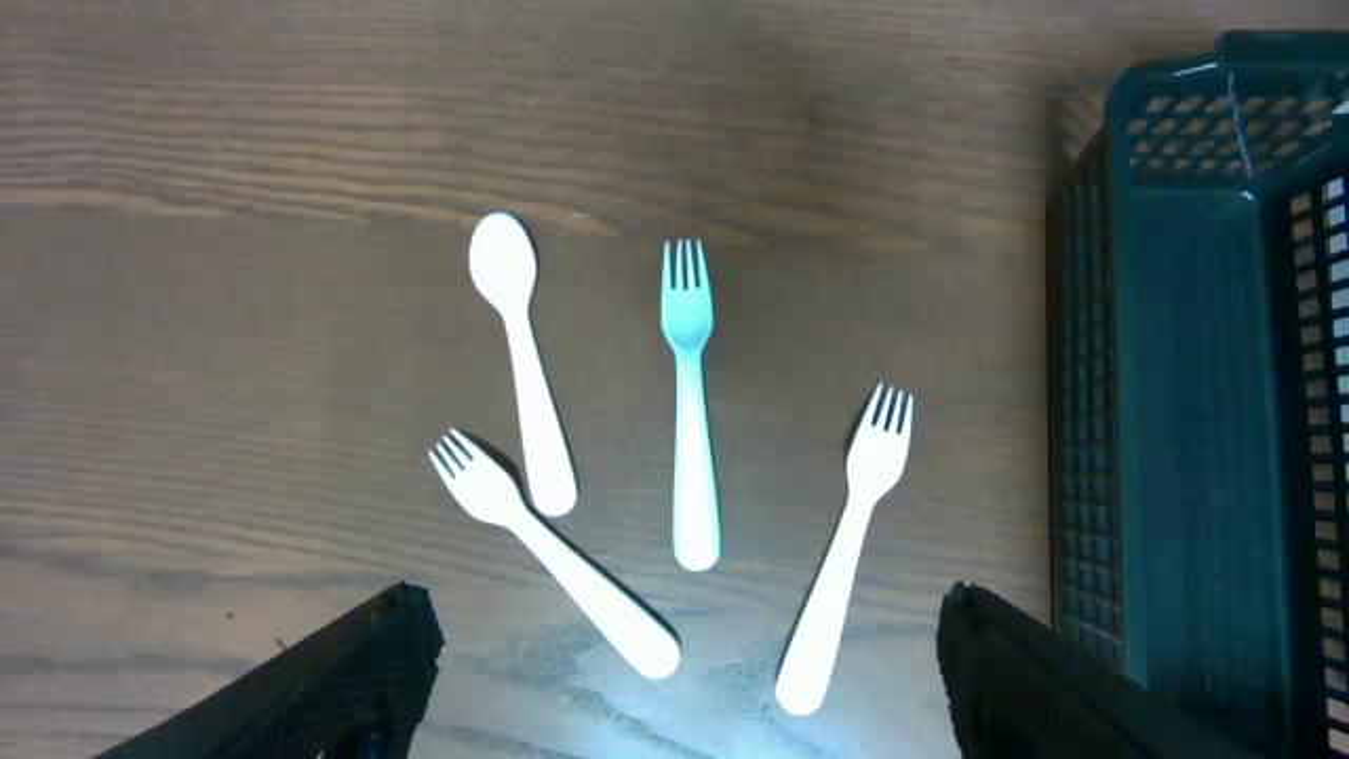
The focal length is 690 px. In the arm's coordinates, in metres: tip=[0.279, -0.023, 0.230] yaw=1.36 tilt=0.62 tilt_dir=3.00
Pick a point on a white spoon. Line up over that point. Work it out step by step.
White spoon: at (502, 266)
Spot straight below the gripper: (703, 531)
Error right in the image ≈ -0.104 m
Error up in the image ≈ 0.133 m
Image right, in the arm's axes = (cos(yaw), sin(yaw)) = (cos(1.36), sin(1.36)) = (0.209, 0.978)
Image up, in the arm's axes = (-sin(yaw), cos(yaw)) = (-0.978, 0.209)
Move = error right · image right + error up · image up = -0.104 · (0.209, 0.978) + 0.133 · (-0.978, 0.209) = (-0.152, -0.074) m
Goal = tip + move = (0.279, -0.023) + (-0.152, -0.074) = (0.127, -0.097) m
Length of the move = √((-0.152)² + (-0.074)²) = 0.169 m
Lined up before moving (within 0.02 m)? 0.169 ≥ 0.02, so no
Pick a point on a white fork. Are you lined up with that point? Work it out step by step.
White fork: at (877, 452)
Spot straight below the gripper: (703, 531)
Error right in the image ≈ 0.083 m
Error up in the image ≈ 0.038 m
Image right, in the arm's axes = (cos(yaw), sin(yaw)) = (cos(1.36), sin(1.36)) = (0.209, 0.978)
Image up, in the arm's axes = (-sin(yaw), cos(yaw)) = (-0.978, 0.209)
Move = error right · image right + error up · image up = 0.083 · (0.209, 0.978) + 0.038 · (-0.978, 0.209) = (-0.020, 0.089) m
Goal = tip + move = (0.279, -0.023) + (-0.020, 0.089) = (0.259, 0.066) m
Length of the move = √((-0.020)² + 0.089²) = 0.091 m
Lined up (within 0.02 m)? 0.091 ≥ 0.02, so no
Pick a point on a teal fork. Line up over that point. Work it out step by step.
Teal fork: at (686, 285)
Spot straight below the gripper: (703, 531)
Error right in the image ≈ -0.009 m
Error up in the image ≈ 0.121 m
Image right, in the arm's axes = (cos(yaw), sin(yaw)) = (cos(1.36), sin(1.36)) = (0.209, 0.978)
Image up, in the arm's axes = (-sin(yaw), cos(yaw)) = (-0.978, 0.209)
Move = error right · image right + error up · image up = -0.009 · (0.209, 0.978) + 0.121 · (-0.978, 0.209) = (-0.120, 0.016) m
Goal = tip + move = (0.279, -0.023) + (-0.120, 0.016) = (0.159, -0.007) m
Length of the move = √((-0.120)² + 0.016²) = 0.121 m
Lined up before moving (within 0.02 m)? 0.121 ≥ 0.02, so no
